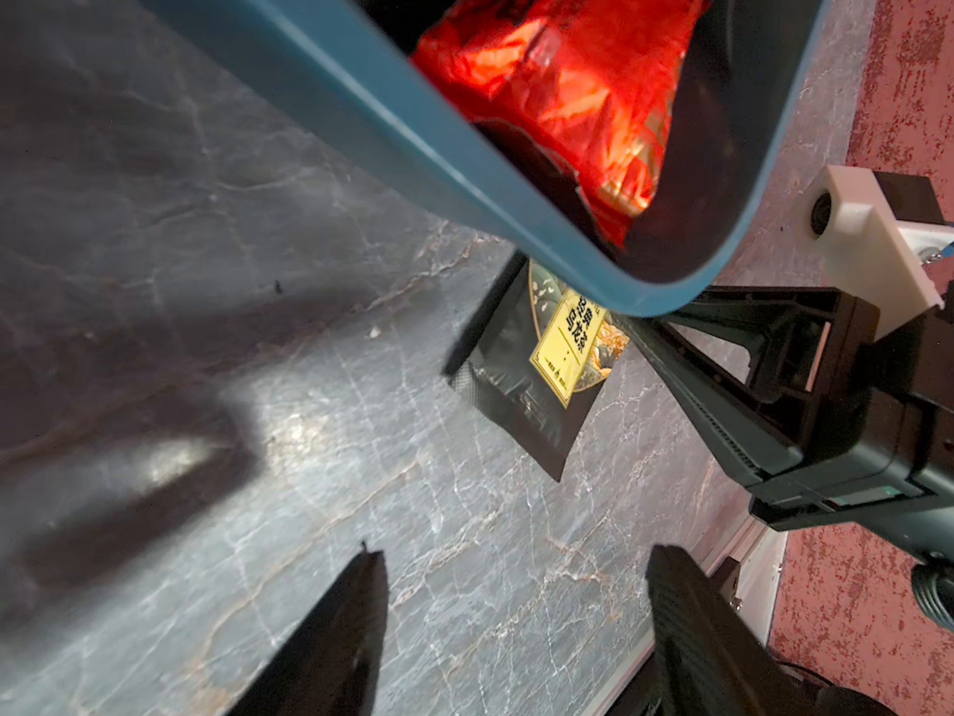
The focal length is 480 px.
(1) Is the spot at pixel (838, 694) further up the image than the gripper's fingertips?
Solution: No.
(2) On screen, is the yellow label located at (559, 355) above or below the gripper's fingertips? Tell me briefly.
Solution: In the 2D image, the yellow label located at (559, 355) is above the gripper's fingertips.
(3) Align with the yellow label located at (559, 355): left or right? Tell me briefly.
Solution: From what I can see, right.
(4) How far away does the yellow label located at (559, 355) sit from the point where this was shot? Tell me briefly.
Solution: Roughly 170 mm.
